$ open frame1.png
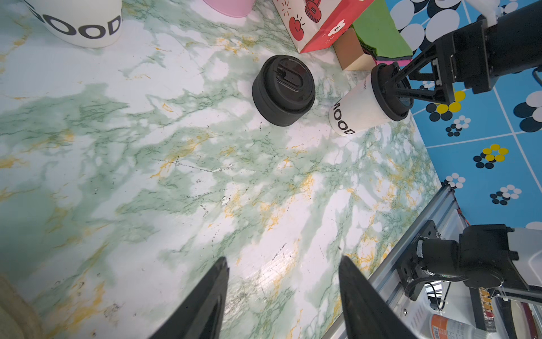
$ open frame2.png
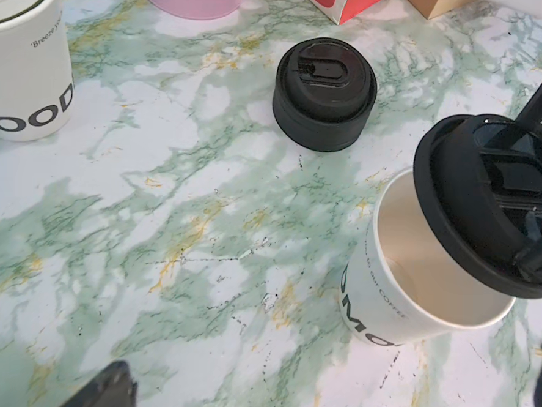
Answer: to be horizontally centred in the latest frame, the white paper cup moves left.
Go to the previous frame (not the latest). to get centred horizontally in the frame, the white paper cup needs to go right.
